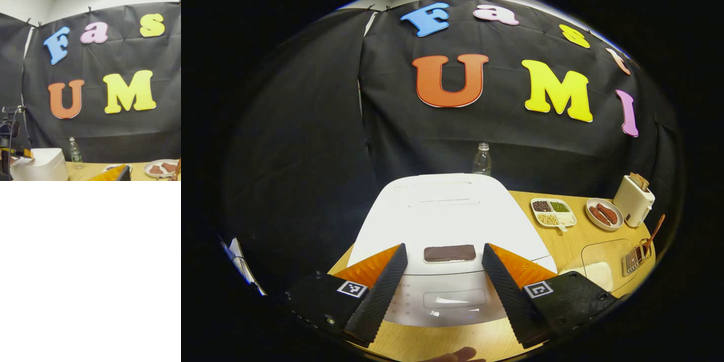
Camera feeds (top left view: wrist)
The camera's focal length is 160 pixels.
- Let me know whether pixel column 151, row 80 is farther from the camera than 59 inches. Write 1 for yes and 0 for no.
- 0
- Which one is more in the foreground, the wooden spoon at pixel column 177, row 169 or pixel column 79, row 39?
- The wooden spoon at pixel column 177, row 169.
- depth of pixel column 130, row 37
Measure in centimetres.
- 114.2 centimetres.
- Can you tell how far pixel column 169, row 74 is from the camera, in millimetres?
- 952 millimetres.
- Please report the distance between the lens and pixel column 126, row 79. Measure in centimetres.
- 108.5 centimetres.
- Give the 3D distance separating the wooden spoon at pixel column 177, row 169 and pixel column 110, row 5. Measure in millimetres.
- 1557 millimetres.
